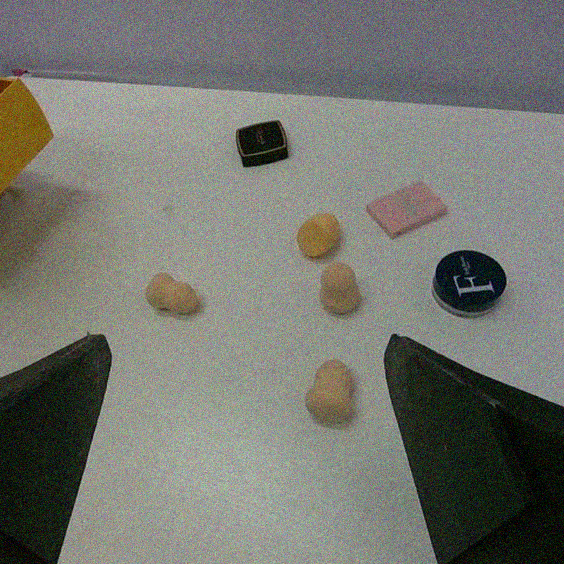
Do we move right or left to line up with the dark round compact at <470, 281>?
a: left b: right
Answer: b: right
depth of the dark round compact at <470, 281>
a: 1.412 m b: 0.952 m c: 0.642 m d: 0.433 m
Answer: d: 0.433 m
